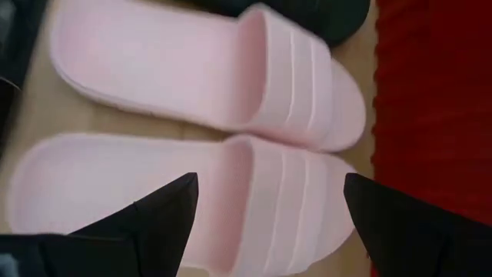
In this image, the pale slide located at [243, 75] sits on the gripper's left.
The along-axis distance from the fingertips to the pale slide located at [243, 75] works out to 4.0 inches.
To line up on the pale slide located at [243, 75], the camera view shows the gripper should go up.
